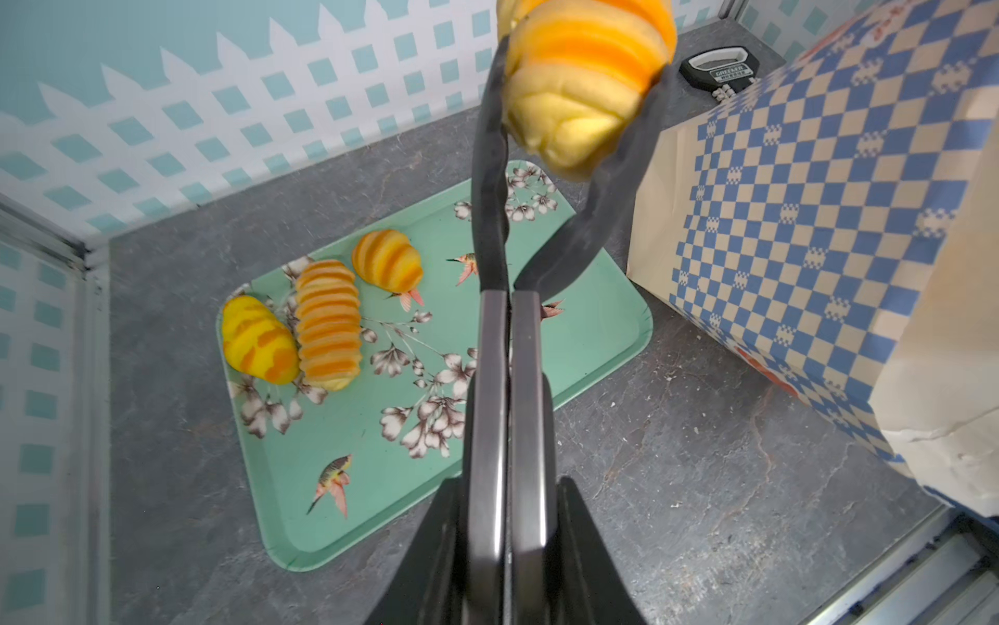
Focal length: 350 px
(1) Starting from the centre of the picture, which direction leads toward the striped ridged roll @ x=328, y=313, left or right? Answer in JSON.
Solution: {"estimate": "left"}
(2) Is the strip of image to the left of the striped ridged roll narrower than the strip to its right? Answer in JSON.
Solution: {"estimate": "yes"}
